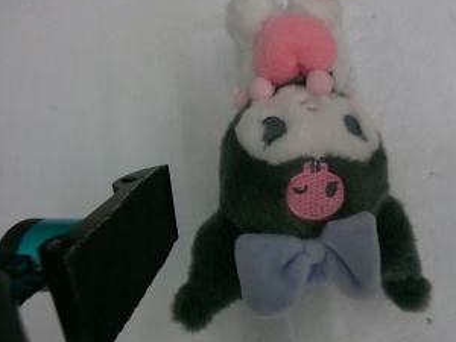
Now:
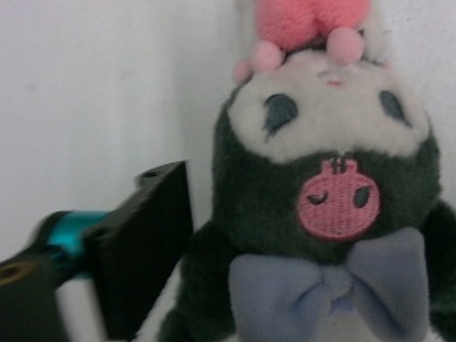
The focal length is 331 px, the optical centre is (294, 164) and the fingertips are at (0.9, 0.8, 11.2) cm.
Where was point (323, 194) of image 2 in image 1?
[304, 186]
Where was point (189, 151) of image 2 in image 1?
[190, 162]
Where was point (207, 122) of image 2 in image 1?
[208, 138]
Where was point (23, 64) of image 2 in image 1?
[45, 88]
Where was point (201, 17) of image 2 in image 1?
[202, 53]
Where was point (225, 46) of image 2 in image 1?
[222, 76]
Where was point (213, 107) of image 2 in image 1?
[212, 126]
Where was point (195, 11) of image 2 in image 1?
[197, 48]
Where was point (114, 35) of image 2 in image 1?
[127, 66]
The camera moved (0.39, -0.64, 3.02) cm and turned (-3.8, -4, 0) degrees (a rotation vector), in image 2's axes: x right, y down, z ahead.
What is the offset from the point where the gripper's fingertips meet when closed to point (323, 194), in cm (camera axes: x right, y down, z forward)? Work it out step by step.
Match in image 1: (304, 186)
Lens distortion: small
Corrected for the turn = (304, 186) rotated by (3.8, 4, 0) degrees = (327, 164)
Parallax in y = 164 - 194 = -30 px
Pixels from centre = 164 - 164 = 0 px
Depth = (focal length * move down - pixels from centre * move ahead) / parallax = (331 * (-0.64) - 0 * 3.02) / (-30) = (-211.84 - 0) / (-30) = -211.84 / (-30) = 7.1 cm
Right of the camera = (x - centre x) * depth / focal length = (323 - 294) * 7.1 / 331 = 0.6 cm
Down from the camera = (y - centre y) * depth / focal length = (194 - 164) * 7.1 / 331 = 0.6 cm
From the fingertips = (right, down, depth) - fingertips = (0.6, 0.6, 7.1) - (0.9, 0.8, 11.2) = (-0.3, -0.2, -4.1) cm
Is that point where the fingertips would close? maybe
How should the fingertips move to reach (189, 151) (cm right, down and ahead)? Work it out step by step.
Match in image 1: (190, 162)
Lens distortion: small
Corrected for the turn = (190, 162) rotated by (3.8, 4, 0) degrees = (215, 140)
Parallax in x = 215 - 189 = 26 px
Pixels from centre = 215 - 294 = -79 px
Depth = (focal length * move right - pixels from centre * move ahead) / parallax = (331 * 0.39 - (-79) * 3.02) / 26 = (129.09 - (-238.58)) / 26 = 367.67 / 26 = 14.1 cm
Right of the camera = (x - centre x) * depth / focal length = (189 - 294) * 14.1 / 331 = -4.5 cm
Down from the camera = (y - centre y) * depth / focal length = (151 - 164) * 14.1 / 331 = -0.6 cm
From the fingertips = (right, down, depth) - fingertips = (-4.5, -0.6, 14.1) - (0.9, 0.8, 11.2) = (-5.4, -1.4, 2.9) cm
Is that point where the fingertips would close? no
